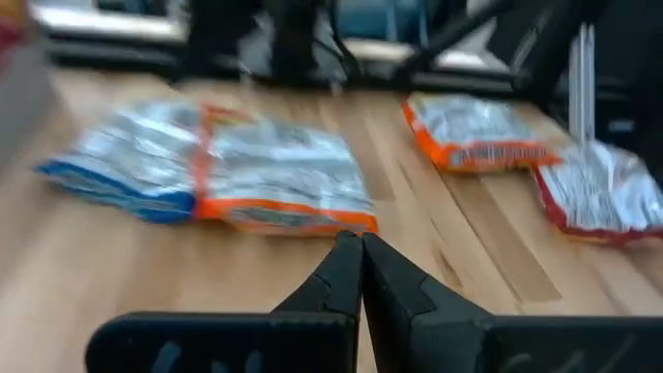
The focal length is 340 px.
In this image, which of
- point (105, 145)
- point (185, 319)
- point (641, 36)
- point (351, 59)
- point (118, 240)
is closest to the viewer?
point (185, 319)

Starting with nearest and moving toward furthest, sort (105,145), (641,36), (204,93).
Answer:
(105,145), (204,93), (641,36)

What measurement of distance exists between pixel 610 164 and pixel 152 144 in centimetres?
39.7

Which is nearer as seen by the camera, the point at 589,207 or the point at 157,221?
the point at 157,221

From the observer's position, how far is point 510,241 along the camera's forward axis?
27.7 cm

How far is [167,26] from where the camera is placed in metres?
0.471

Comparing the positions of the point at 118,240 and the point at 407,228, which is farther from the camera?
the point at 407,228

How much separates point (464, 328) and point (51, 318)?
224 millimetres

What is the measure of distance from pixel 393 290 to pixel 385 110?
36.5 centimetres

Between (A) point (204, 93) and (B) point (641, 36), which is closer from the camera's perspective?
(A) point (204, 93)

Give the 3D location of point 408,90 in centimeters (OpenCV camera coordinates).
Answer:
(10.1, -13.4, 45.4)

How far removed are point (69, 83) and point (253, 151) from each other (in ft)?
0.836

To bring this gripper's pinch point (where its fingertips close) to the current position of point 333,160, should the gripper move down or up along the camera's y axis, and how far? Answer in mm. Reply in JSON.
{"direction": "up", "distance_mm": 43}

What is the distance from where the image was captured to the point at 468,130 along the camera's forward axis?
1.076 ft

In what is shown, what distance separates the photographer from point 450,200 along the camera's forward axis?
0.303m

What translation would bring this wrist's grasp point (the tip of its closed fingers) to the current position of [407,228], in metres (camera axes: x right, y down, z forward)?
(0.049, 0.012, 0.161)

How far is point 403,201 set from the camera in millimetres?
293

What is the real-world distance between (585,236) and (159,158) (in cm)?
34.5

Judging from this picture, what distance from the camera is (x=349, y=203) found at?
24.3 centimetres

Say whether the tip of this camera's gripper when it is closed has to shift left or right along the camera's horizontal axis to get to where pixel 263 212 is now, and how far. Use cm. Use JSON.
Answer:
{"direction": "left", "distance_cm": 5.5}

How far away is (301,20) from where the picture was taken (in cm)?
37.3

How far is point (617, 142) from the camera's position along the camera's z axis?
0.560 meters

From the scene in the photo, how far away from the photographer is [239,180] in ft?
0.724

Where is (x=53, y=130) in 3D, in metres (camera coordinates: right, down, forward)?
(-0.245, -0.052, 0.290)

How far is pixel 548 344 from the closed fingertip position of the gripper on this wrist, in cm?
7.5

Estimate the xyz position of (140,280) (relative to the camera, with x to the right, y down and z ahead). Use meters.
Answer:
(-0.118, 0.056, 0.204)

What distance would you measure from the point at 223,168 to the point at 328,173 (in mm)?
78
